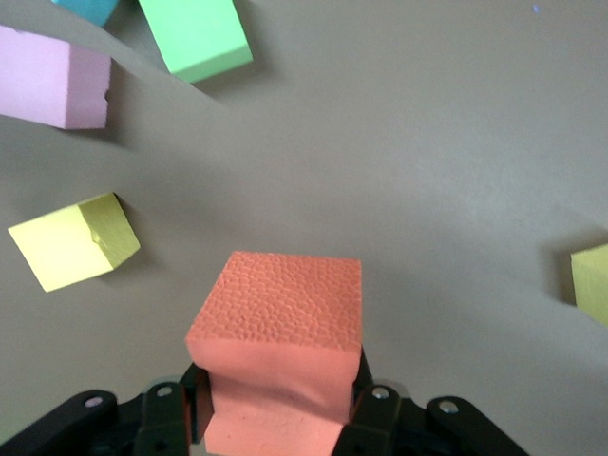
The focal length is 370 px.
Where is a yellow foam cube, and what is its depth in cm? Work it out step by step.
Pixel: (74, 240)
Opposite edges: (63, 208), (89, 278)
Span in the image = sqrt((89 - 63)^2 + (278 - 208)^2) = 75 px
True span ≈ 6.0 cm
Depth = focal length * true span / span in the image = 370 * 6.0 / 75 = 29.6 cm
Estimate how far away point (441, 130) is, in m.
0.336
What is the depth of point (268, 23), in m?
0.307
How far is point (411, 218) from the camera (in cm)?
35.9
